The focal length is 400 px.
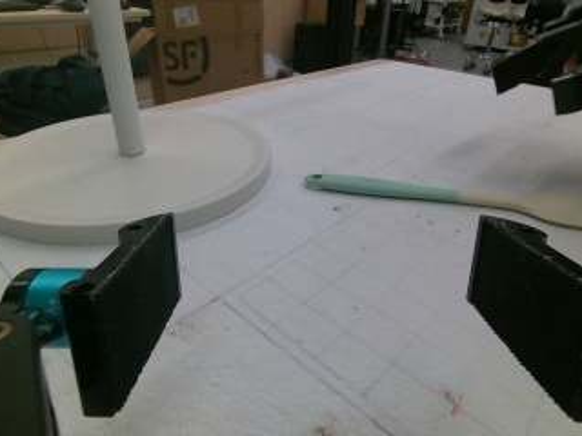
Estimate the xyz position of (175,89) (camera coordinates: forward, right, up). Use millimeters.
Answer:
(1849, -544, 604)

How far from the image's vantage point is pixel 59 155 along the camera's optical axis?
11.59 inches

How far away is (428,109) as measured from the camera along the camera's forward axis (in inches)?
19.07

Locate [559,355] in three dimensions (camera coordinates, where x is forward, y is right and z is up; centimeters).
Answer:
(7.4, 5.0, -2.6)

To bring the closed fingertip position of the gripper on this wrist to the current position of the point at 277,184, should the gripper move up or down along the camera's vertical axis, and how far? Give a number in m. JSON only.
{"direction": "up", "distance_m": 0.032}

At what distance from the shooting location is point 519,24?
10.347 feet

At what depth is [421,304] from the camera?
0.187 meters

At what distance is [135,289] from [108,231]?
151 mm

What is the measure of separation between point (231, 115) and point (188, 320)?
1.018ft

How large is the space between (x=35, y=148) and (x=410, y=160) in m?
0.306

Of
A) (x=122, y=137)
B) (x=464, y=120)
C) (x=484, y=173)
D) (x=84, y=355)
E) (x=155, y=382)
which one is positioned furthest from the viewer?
(x=464, y=120)

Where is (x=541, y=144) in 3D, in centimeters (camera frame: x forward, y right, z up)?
(38.9, 24.6, 7.2)

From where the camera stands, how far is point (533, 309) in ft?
0.266

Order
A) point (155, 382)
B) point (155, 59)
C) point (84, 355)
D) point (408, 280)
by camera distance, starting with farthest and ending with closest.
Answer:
point (155, 59) → point (408, 280) → point (155, 382) → point (84, 355)

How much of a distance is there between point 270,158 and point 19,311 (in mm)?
239

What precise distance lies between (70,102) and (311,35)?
213.0cm

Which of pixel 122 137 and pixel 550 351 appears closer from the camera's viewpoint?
pixel 550 351

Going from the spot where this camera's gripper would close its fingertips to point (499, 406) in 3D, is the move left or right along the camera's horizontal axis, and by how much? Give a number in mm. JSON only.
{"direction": "right", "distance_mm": 67}

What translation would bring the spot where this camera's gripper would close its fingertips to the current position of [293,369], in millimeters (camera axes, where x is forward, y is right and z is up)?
(39, -7, -51)

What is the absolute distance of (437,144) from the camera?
0.379 metres

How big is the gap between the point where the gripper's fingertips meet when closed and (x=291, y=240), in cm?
11.6

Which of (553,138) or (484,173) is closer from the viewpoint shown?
(484,173)

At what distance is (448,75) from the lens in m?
0.678

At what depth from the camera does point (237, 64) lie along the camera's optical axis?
6.443 feet

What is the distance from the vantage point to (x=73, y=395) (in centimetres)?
12.8

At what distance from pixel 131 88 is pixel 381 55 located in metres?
3.266

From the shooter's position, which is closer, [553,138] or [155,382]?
[155,382]
